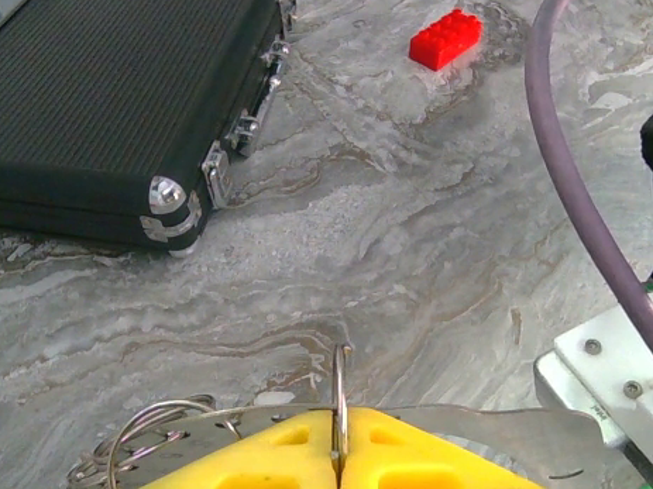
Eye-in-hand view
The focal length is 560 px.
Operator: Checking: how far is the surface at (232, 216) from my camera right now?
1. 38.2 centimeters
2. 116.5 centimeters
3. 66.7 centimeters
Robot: 1.
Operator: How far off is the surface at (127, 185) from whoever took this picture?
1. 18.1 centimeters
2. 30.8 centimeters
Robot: 2.
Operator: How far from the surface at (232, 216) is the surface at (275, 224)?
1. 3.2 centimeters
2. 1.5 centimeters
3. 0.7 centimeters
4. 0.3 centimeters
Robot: 1.
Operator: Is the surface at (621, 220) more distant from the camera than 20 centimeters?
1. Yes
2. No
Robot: 1.
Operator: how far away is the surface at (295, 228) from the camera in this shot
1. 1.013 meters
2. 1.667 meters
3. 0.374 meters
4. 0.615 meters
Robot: 3.
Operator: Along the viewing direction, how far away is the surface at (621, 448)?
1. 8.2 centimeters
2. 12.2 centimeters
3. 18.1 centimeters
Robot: 3.
